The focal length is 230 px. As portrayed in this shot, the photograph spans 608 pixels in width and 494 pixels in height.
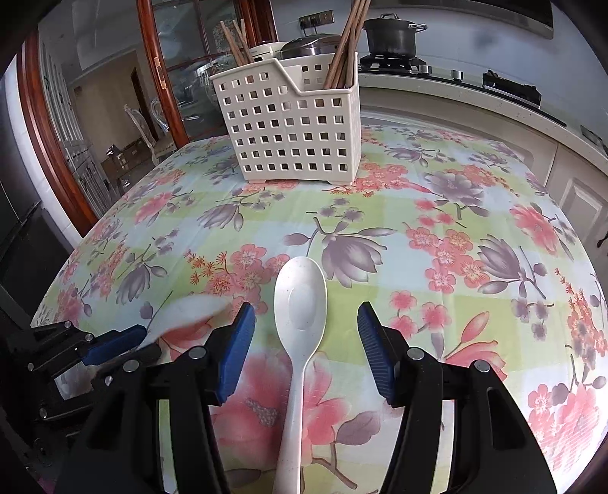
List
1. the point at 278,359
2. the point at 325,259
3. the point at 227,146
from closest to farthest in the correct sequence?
the point at 278,359, the point at 325,259, the point at 227,146

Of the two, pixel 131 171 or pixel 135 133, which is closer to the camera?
pixel 131 171

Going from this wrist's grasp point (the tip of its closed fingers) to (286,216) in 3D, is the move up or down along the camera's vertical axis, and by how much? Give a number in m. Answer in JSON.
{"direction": "up", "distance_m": 0.070}

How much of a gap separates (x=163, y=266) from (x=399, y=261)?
22.2 cm

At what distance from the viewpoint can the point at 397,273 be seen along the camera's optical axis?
0.537 feet

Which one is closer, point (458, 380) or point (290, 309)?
point (458, 380)

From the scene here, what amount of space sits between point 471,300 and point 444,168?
0.684 feet

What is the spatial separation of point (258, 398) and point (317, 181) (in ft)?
0.757

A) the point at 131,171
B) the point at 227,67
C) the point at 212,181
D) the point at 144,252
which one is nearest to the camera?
the point at 144,252

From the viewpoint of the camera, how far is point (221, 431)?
101mm

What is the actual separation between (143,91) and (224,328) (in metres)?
5.632

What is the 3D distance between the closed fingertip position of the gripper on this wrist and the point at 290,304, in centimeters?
1.7

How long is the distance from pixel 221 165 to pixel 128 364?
1.206ft

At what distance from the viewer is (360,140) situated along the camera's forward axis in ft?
0.875

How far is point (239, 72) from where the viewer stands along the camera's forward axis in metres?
0.180

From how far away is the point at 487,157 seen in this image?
28.5 cm

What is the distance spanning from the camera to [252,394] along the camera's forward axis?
11.8 centimetres

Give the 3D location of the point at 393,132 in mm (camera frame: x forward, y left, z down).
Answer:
(373, -163, -219)

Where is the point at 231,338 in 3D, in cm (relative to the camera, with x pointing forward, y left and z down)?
(8.9, 3.0, 3.6)

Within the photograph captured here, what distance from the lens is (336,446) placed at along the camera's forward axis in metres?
0.091

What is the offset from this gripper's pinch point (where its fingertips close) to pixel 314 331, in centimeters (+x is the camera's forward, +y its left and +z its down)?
(0.5, -0.4, 1.1)

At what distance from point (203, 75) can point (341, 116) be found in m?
1.491

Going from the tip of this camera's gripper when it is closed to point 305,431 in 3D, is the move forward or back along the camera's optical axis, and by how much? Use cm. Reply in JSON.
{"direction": "back", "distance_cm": 3.0}

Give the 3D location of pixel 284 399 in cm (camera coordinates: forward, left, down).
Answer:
(11.5, 1.2, 8.5)

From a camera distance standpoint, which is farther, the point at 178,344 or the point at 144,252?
the point at 144,252

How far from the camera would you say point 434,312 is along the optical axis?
0.136 meters

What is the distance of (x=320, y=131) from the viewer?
0.212 metres
